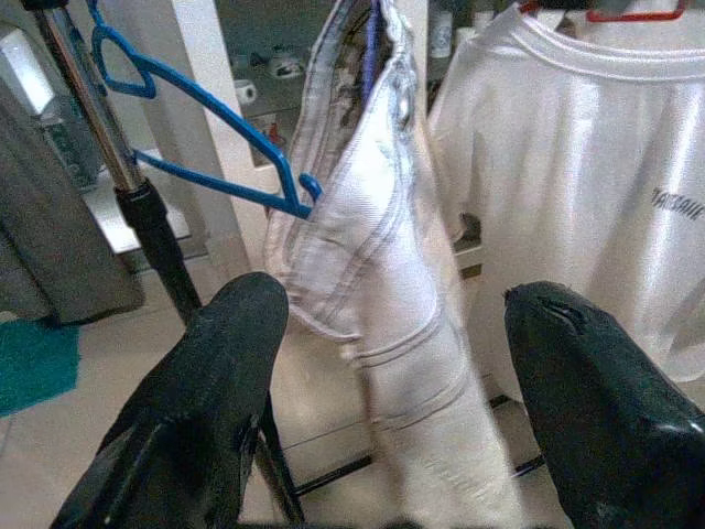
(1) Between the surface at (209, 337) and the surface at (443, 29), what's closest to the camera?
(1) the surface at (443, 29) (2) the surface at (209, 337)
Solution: 2
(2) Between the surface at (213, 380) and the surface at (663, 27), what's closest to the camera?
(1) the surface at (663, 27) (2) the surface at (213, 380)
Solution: 2
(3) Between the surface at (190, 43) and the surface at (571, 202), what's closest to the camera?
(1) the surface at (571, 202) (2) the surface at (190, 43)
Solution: 1
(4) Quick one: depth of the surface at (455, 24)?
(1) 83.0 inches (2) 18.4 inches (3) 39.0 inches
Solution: 3
